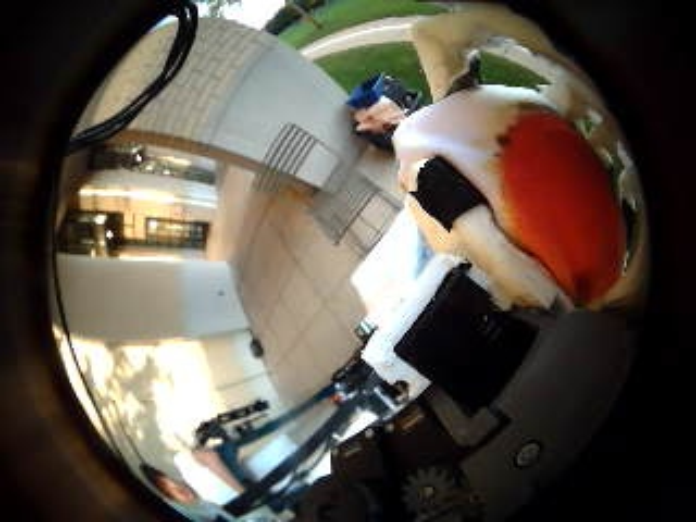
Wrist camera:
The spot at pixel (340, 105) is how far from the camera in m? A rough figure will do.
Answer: 1.0 m
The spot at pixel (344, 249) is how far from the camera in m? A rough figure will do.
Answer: 1.5 m
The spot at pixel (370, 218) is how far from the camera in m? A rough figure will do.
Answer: 1.4 m
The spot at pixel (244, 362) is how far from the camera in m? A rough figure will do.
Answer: 2.3 m
